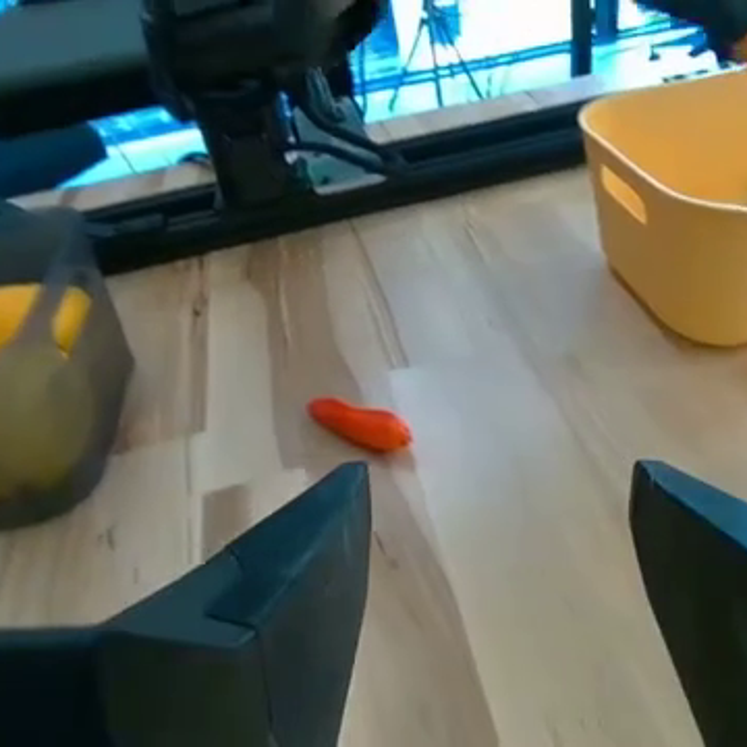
Question: If I poke the yellow basket seen at (739, 272) on its right side, will it slide toward the centre of the photo?
Answer: yes

Question: After the wrist spins the camera 360 degrees about its viewing axis, where does the yellow basket seen at (739, 272) appear, right or left?
Answer: right

